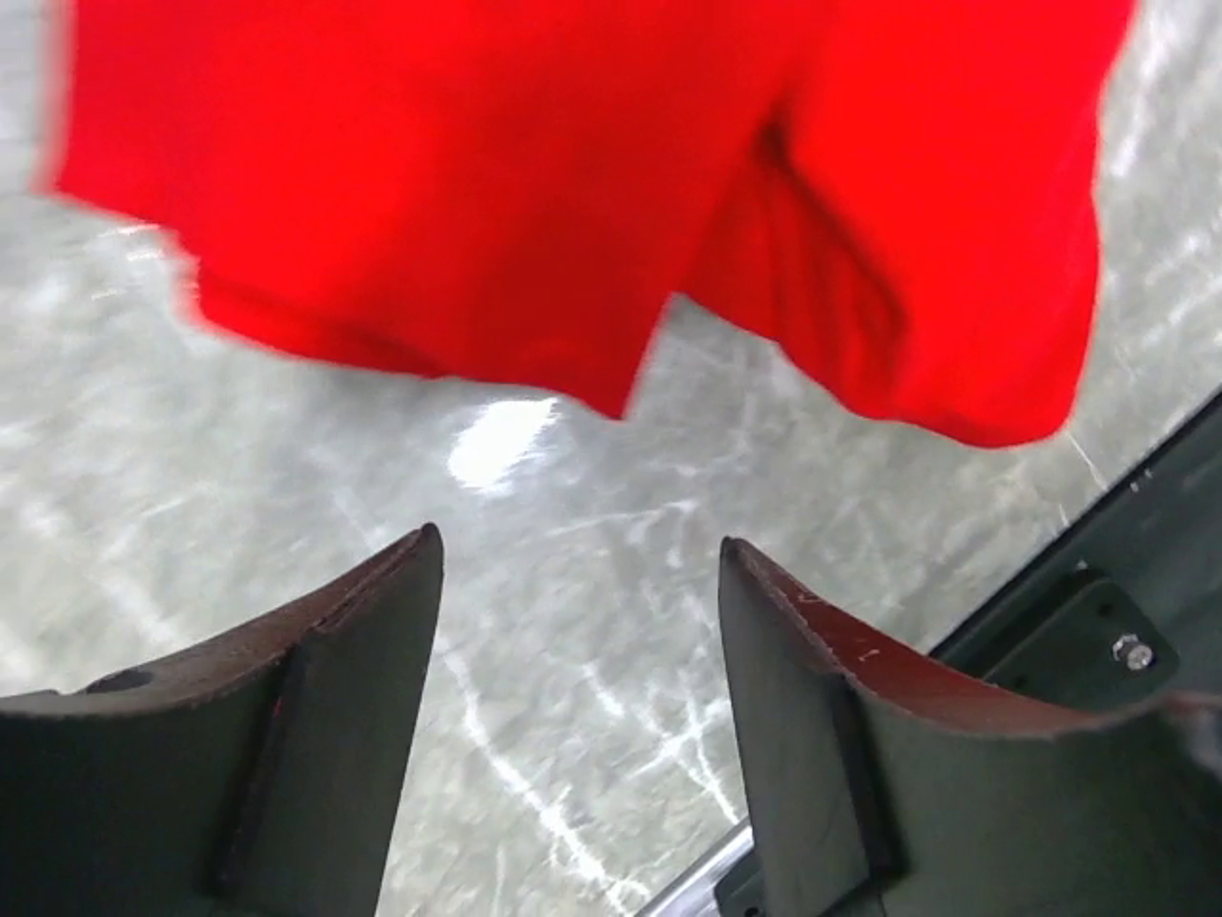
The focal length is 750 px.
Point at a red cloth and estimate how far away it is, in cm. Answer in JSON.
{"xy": [468, 190], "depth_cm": 15.3}
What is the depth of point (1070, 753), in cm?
4.2
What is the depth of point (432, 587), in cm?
14.3
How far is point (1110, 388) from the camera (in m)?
0.244
